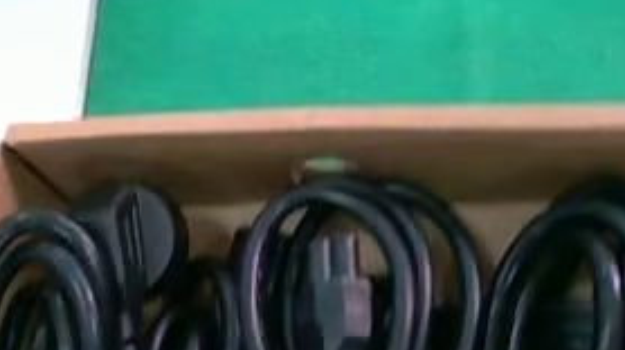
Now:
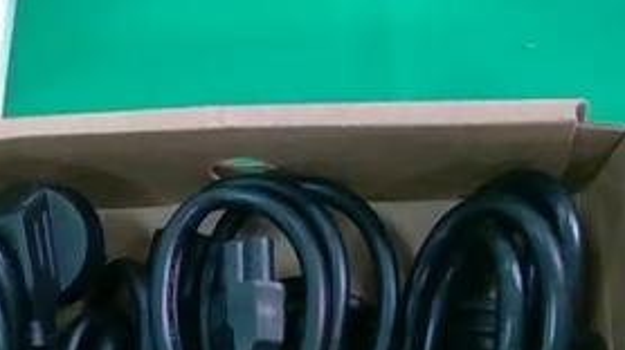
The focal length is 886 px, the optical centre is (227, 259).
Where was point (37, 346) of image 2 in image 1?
[126, 339]
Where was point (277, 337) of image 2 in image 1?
[364, 334]
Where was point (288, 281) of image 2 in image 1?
[374, 279]
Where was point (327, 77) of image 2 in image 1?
[405, 81]
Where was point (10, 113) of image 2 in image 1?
[91, 112]
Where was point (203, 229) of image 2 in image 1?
[285, 228]
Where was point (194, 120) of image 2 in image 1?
[283, 120]
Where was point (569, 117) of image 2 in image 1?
out of view
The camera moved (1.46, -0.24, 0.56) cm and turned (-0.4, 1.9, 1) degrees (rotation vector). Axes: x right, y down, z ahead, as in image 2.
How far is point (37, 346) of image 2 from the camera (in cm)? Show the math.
Same point in image 1: (126, 339)
Lens distortion: small
Without the rotation = (126, 339) rotated by (0.4, -1.9, -1) degrees = (98, 335)
Shift in x = 98 - 37 = 61 px
Pixels from centre = 98 - 227 = -129 px
Depth = (focal length × move right - pixels from centre × move ahead) / shift = (886 × 1.46 - (-129) × 0.56) / 61 = (1293.56 - (-72.24)) / 61 = 1365.8 / 61 = 22.4 cm
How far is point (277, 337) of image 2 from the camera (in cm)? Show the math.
Same point in image 1: (364, 334)
Lens distortion: small
Without the rotation = (364, 334) rotated by (0.4, -1.9, -1) degrees = (335, 325)
Shift in x = 335 - 277 = 58 px
Pixels from centre = 335 - 227 = 108 px
Depth = (focal length × move right - pixels from centre × move ahead) / shift = (886 × 1.46 - 108 × 0.56) / 58 = (1293.56 - 60.48) / 58 = 1233.08 / 58 = 21.3 cm
